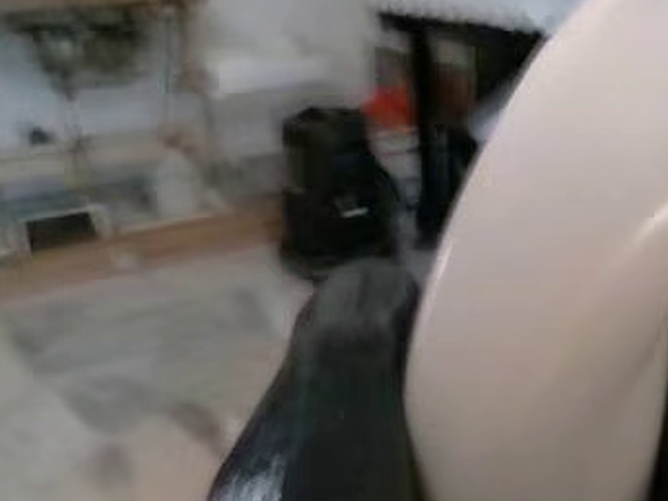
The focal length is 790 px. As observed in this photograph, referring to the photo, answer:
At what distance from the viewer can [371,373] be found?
64mm

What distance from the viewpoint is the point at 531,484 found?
57 mm

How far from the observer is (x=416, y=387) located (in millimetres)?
61

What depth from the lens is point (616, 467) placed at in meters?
0.057

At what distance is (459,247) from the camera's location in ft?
0.201

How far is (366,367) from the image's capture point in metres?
0.065

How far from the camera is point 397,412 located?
0.200 feet

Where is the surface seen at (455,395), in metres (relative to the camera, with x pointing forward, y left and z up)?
(0.058, -0.009, -0.011)

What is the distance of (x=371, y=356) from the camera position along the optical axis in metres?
0.066

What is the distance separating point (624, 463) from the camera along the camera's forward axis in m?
0.057
